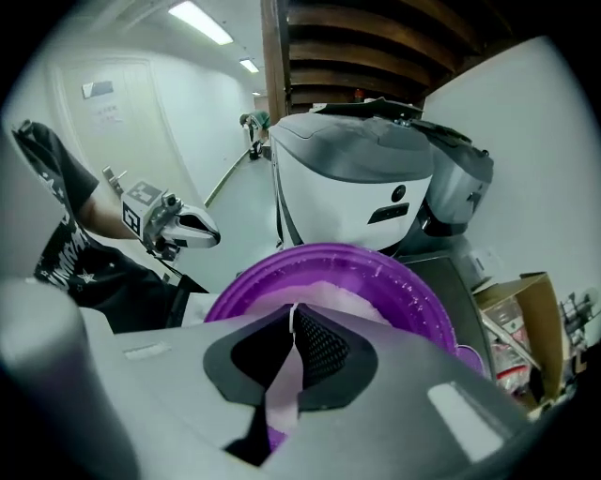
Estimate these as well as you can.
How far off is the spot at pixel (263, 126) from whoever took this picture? 294.4 cm
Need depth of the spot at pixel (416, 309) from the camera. 8.6 cm
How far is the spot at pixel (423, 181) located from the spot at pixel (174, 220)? 61.2 cm
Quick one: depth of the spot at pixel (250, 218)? 177.9 cm
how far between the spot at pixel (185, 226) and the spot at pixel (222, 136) 298.9 cm
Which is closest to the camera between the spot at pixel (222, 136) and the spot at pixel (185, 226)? The spot at pixel (185, 226)
